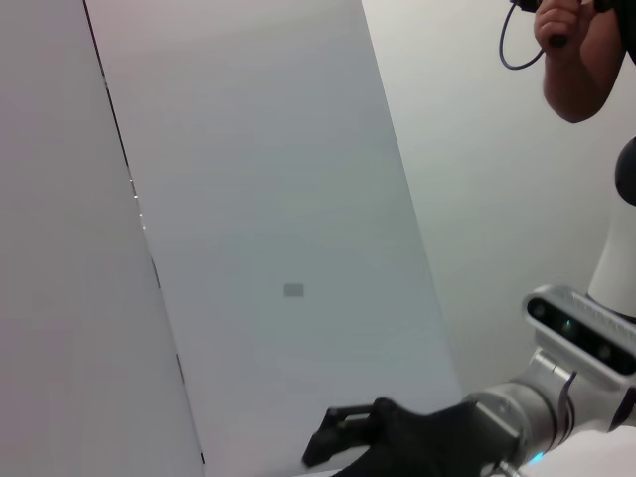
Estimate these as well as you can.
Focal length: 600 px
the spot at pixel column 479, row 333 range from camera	61.8 in
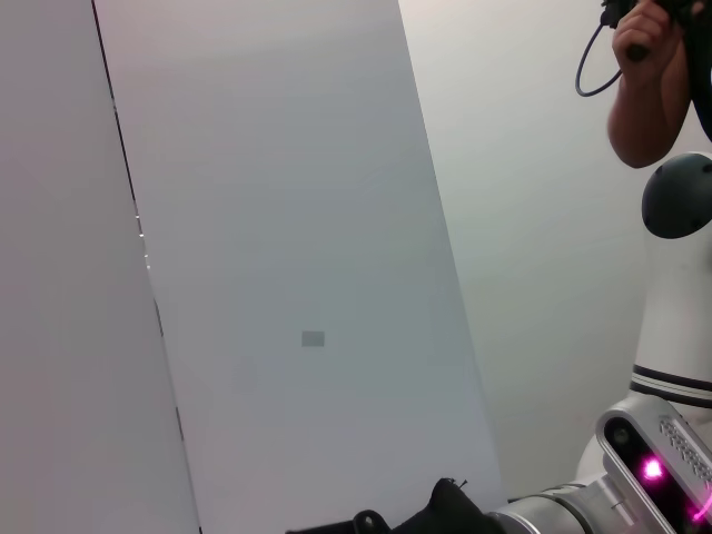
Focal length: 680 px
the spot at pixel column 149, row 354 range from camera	32.1 in
